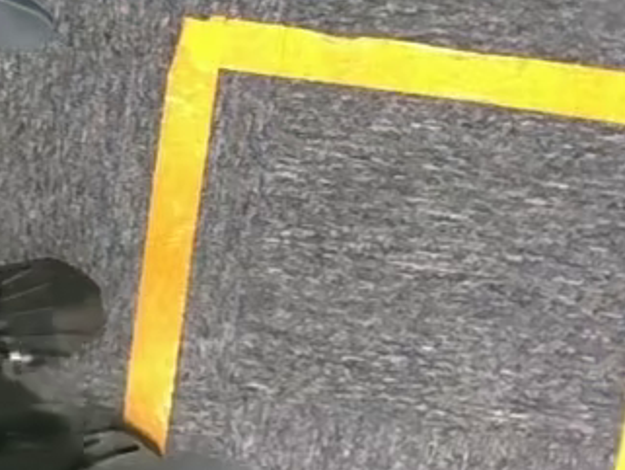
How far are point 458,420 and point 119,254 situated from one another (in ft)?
1.06

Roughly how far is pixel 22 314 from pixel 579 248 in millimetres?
468

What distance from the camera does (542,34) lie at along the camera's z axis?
70.8cm

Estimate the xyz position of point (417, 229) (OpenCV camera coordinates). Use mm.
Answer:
(84, -6, 729)

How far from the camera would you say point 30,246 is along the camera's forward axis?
0.69 meters

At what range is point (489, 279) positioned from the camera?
74.5 cm

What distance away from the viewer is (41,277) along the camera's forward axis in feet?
2.23

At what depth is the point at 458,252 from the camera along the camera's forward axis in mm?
732

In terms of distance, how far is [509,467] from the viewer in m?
0.78

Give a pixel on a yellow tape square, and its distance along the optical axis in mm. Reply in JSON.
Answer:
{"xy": [448, 320], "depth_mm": 742}

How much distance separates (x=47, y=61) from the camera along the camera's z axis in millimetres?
660

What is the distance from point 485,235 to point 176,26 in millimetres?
311

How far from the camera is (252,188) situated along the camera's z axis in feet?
2.31

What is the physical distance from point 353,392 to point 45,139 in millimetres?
339

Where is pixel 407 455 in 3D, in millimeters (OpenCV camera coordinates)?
(78, 190, 761)
